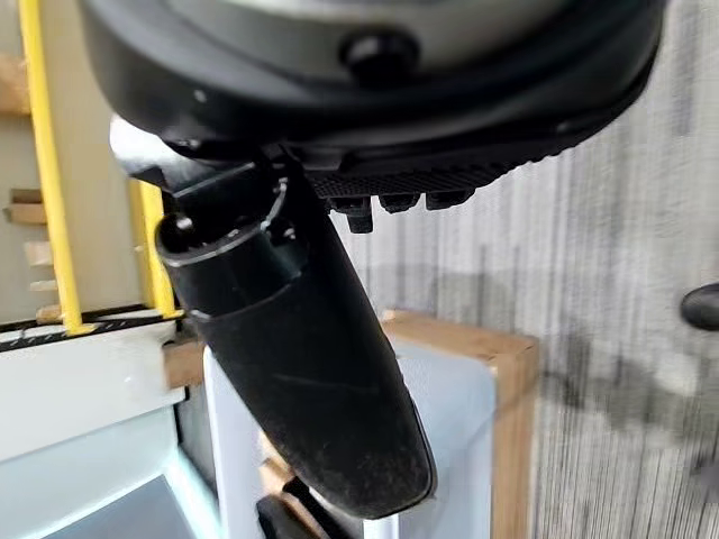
Find how much deeper point 490,444 is than point 672,255 in this image.

10.6 centimetres

Along the viewing direction, how far away is point 683,112?

41.0 centimetres

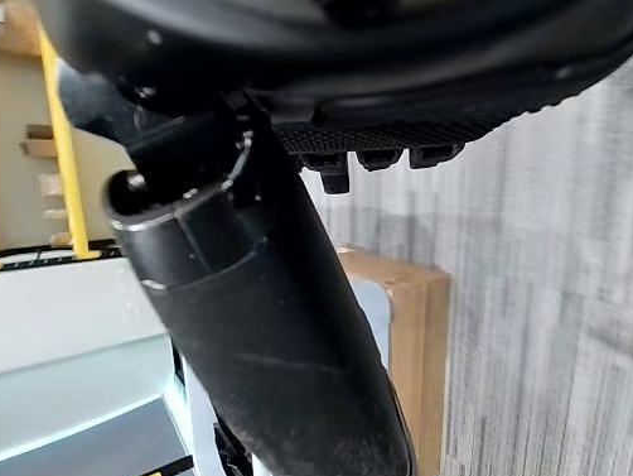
Find how much deeper point 632,78 is than point 175,118 in this image.

38.4 centimetres

Along the viewing direction, how far away is point 580,240?

51.6 centimetres

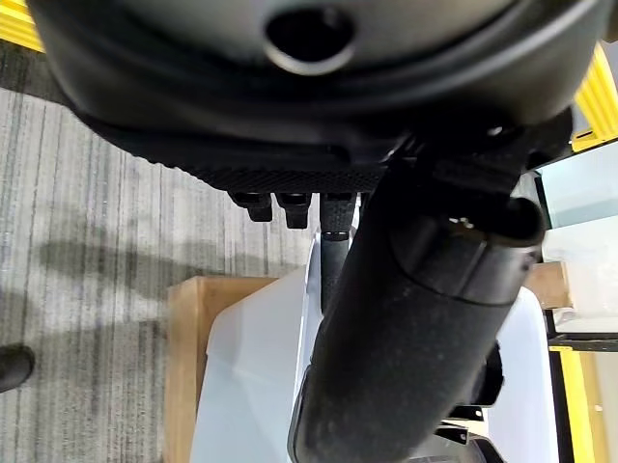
Find how much deeper point 170,206 is than point 374,354 in this image.

45.4 centimetres

Along the viewing direction, how far away is point 44,73?

45.9 centimetres

